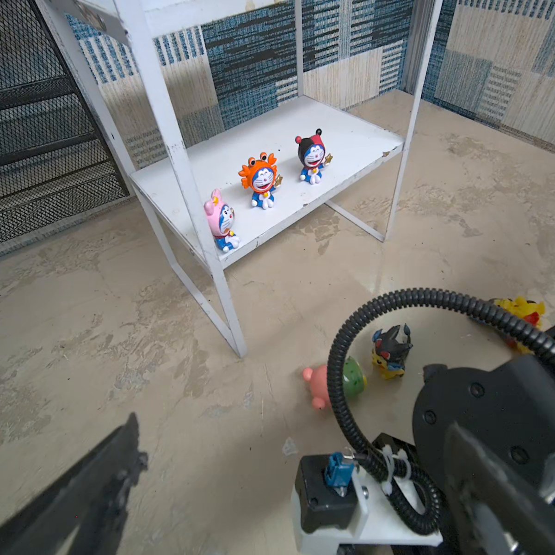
Centering the tool tip on the pink-and-green toy located at (318, 389) calls for a sideways translation of 1.2 in right.
